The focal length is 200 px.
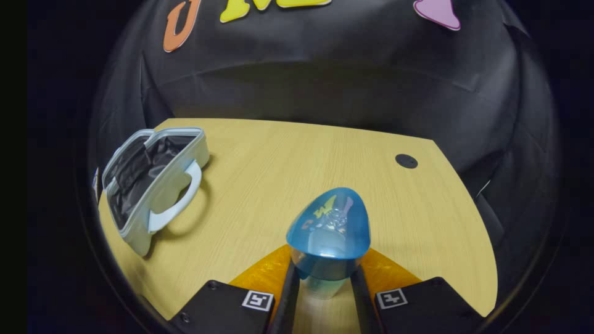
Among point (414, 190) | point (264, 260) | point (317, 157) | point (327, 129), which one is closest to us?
point (264, 260)

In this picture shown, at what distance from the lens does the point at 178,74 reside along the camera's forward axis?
59.7 cm

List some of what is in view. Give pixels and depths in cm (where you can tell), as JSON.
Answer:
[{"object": "bottle", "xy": [328, 227], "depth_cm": 8.9}, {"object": "suitcase", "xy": [147, 183]}]

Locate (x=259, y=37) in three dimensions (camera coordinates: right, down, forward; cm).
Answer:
(-12.5, -41.3, 43.4)

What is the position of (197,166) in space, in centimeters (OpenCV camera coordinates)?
(-18.3, 0.2, 32.3)

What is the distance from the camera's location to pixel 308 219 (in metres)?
0.097

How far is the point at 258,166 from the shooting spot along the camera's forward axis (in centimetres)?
41.6

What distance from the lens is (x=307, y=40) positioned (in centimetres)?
41.4

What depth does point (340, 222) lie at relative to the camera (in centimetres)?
9.1

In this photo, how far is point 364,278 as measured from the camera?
9.0 centimetres

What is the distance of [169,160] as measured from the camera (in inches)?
15.26

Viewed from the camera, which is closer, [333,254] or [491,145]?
[333,254]

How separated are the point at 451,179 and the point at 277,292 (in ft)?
1.541

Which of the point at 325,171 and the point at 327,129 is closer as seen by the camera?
the point at 325,171

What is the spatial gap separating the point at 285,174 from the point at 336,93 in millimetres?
310

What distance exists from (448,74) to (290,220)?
597 millimetres

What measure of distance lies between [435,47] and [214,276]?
73.6 centimetres

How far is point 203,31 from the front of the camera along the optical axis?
45.4 cm
